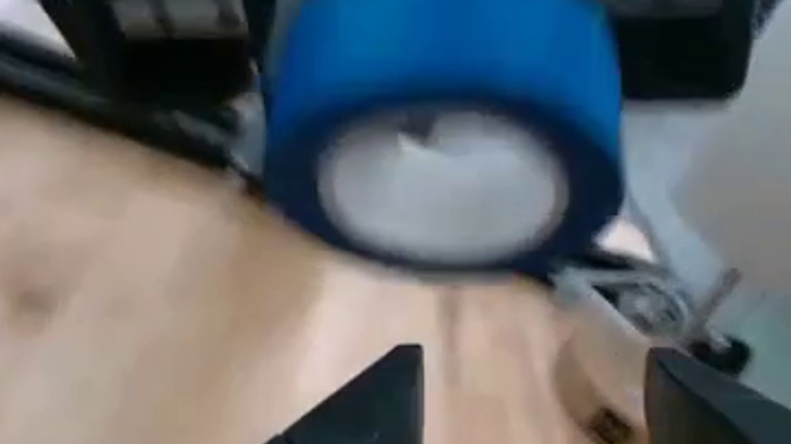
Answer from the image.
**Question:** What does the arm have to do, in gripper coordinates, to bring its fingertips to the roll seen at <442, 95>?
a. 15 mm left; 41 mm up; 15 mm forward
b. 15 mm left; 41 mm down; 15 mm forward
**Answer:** a

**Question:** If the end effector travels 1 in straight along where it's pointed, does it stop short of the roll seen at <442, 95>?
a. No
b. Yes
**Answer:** a

